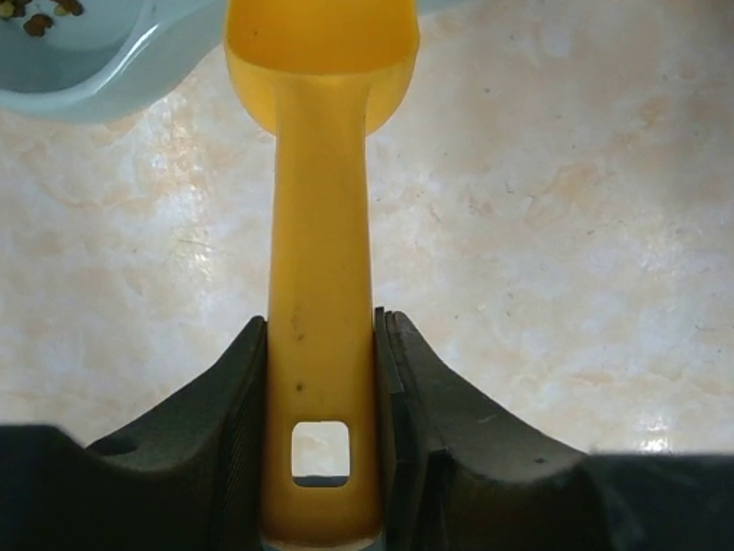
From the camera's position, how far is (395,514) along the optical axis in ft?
0.331

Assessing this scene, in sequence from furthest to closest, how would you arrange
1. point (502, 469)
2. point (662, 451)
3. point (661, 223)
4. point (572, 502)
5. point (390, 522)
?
1. point (662, 451)
2. point (661, 223)
3. point (390, 522)
4. point (502, 469)
5. point (572, 502)

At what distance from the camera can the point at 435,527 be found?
71 mm

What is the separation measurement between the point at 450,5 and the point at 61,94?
0.176 metres

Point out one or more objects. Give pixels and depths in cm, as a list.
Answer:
- pale teal double bowl (143, 60): 25.6 cm
- orange-yellow scoop (321, 2): 17.4 cm

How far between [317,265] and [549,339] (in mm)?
240

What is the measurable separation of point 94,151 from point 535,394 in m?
0.276

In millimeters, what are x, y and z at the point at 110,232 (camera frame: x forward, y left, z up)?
(341, 144, 24)

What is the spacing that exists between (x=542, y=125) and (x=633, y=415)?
0.174 meters

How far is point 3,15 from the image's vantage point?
28.5 centimetres

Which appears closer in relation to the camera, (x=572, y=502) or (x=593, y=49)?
(x=572, y=502)

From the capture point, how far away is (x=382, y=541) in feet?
0.376

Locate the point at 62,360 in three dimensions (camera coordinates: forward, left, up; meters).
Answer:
(0.381, 0.190, -0.053)

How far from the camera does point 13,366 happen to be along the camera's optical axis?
0.387m

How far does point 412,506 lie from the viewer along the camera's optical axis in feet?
0.281

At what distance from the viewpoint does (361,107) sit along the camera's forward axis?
6.32 inches

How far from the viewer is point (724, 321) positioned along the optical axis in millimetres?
331

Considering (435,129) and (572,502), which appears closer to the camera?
(572,502)
